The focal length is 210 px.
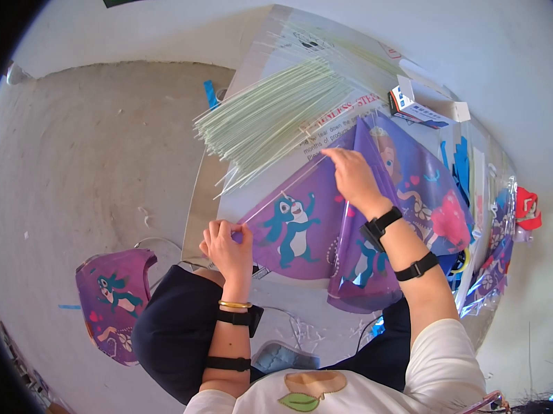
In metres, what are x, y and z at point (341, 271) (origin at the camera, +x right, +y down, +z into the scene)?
(0.147, 0.148, 0.458)

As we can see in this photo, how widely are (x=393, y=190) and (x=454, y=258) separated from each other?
288 millimetres

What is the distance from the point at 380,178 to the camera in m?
0.46

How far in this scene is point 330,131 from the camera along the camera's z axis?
1.543 ft

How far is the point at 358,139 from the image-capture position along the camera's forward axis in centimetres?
46.1

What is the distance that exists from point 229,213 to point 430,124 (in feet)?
2.06

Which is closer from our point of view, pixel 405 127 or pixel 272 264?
pixel 272 264

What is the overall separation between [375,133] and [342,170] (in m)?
0.19

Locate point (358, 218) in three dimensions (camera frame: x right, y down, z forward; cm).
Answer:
(18.5, 2.5, 45.9)

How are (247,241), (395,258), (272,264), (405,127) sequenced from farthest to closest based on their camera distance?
(405,127) > (272,264) > (247,241) > (395,258)

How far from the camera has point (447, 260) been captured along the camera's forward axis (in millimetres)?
445

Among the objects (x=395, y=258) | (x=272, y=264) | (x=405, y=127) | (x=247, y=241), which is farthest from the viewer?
(x=405, y=127)

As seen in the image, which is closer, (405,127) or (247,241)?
(247,241)

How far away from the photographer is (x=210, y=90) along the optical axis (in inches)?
34.60

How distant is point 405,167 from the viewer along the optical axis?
19.37 inches

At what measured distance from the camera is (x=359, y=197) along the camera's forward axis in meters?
0.37

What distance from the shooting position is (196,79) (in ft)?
2.90

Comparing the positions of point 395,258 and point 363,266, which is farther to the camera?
point 363,266

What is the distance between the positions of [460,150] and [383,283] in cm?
57.7

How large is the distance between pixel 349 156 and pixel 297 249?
0.746ft

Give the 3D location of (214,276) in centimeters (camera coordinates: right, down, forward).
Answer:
(-14.4, 15.8, 45.6)

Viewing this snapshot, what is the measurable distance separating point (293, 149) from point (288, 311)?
788 millimetres

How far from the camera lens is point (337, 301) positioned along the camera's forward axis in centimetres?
46.5
